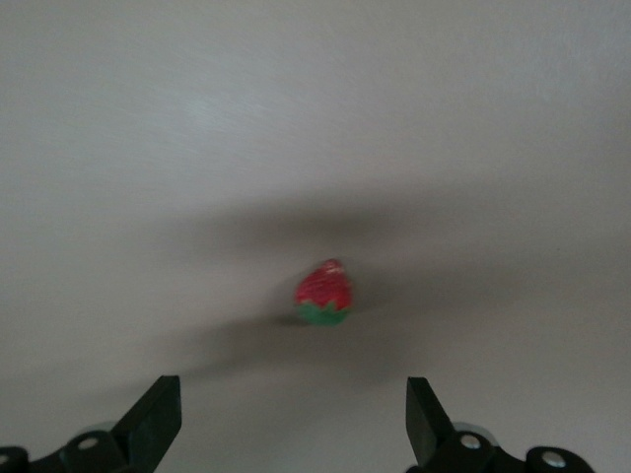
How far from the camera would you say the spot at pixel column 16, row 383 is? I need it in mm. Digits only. 224
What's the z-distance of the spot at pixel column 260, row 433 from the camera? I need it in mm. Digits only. 247
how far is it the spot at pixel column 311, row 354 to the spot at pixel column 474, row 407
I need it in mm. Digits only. 119
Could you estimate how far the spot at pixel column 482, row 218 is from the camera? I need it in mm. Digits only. 226
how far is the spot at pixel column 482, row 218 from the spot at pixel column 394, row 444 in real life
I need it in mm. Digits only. 162
